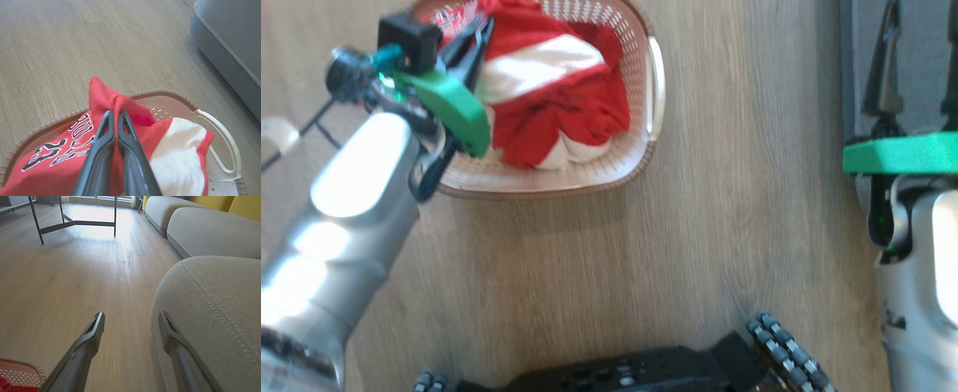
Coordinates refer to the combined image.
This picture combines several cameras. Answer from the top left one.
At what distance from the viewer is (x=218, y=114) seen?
1.582ft

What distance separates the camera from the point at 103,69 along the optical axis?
43.9 cm

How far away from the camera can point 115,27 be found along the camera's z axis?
52.4 centimetres

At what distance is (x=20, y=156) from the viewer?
168 mm

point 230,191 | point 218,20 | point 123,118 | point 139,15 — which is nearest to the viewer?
point 123,118

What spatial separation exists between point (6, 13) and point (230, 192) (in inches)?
26.72

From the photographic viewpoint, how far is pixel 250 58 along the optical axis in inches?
15.69

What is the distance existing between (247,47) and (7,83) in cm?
59.6

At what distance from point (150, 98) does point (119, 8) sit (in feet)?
1.515

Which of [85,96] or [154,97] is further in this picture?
[85,96]

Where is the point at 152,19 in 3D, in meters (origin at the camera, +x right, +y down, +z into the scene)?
(0.084, -0.307, 0.600)

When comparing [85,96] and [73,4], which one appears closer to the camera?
[85,96]

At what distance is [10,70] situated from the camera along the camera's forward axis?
36.1 centimetres

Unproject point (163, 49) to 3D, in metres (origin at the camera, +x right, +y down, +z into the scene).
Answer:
(0.113, -0.169, 0.542)

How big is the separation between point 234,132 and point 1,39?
0.709 meters

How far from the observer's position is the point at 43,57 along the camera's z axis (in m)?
0.402

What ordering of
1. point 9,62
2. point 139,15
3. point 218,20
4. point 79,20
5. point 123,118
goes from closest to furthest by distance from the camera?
point 123,118
point 9,62
point 218,20
point 79,20
point 139,15

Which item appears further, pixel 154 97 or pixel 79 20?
pixel 79 20

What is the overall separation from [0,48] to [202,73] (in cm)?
61.3

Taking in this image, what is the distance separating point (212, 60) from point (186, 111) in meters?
0.328

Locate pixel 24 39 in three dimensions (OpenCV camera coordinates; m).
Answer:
(-0.297, -0.165, 0.407)

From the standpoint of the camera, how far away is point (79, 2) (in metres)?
0.531

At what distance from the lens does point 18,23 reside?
1.384 ft
